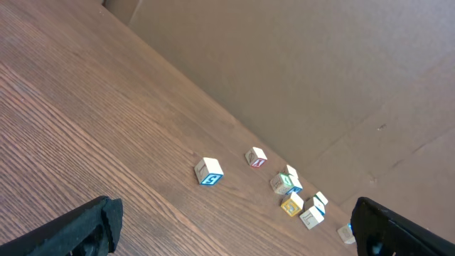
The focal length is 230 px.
What's the horizontal offset of the cream cube near 207,169 from the tool tip in this view? Roughly is fine.
Left 3 centimeters
How much lateral travel brings the tool tip in line with the smooth butterfly cube near 293,202? Roughly is fine.
Right 12 centimeters
